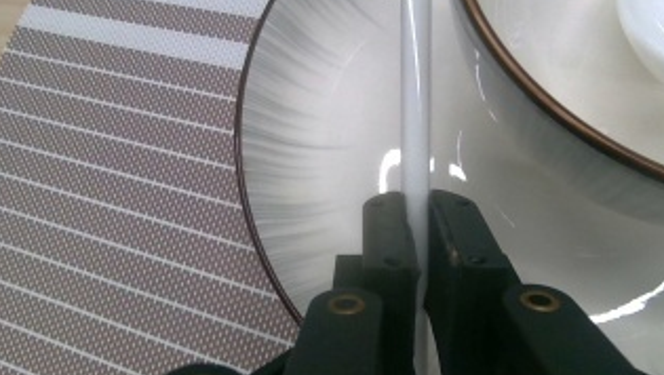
Between the bowl located at [559, 38] and the plate located at [327, 102], the lens is nearest to the bowl.
From the lens, the surface at [332, 306] is about 69 millimeters away.
Of the surface at [452, 201] and the surface at [506, 371], the one in front from the camera's view is the surface at [506, 371].
In this image, the depth of the white chopstick located at [414, 102] is roughly 91 millimeters.
Measured in 3D, the distance from the surface at [506, 371] to the bowl located at [559, 38] is 103 millimeters.
Measured from the camera, the surface at [591, 226] is 127 millimeters away.
The estimated depth of the surface at [469, 209] from the camera is 90 millimeters.
